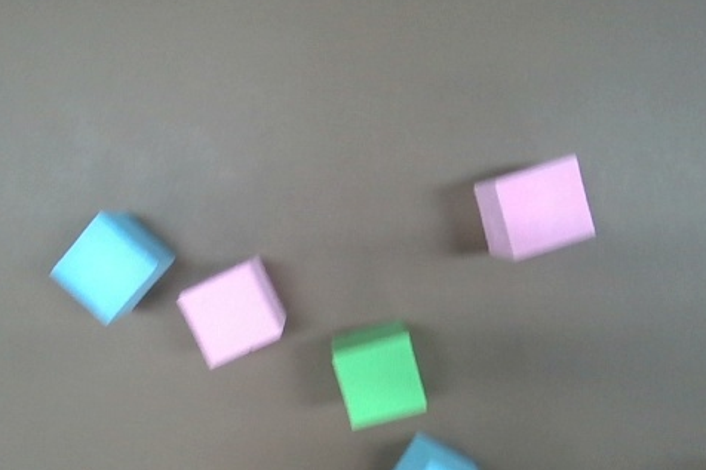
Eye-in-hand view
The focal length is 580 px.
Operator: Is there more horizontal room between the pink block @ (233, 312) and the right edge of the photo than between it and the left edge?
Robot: yes
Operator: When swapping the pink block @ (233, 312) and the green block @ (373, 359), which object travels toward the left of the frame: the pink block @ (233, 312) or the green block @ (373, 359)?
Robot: the green block
